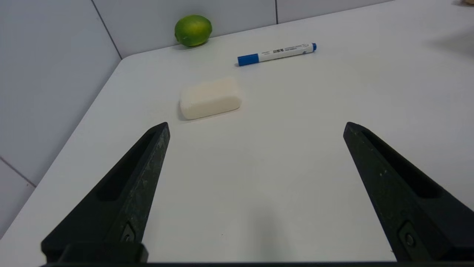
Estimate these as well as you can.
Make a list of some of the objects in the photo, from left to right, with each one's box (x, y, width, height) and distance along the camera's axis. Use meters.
1. green lime: [175, 15, 37, 32], 0.527 m
2. white soap bar: [180, 77, 62, 42], 0.326 m
3. blue whiteboard marker: [238, 43, 79, 23], 0.427 m

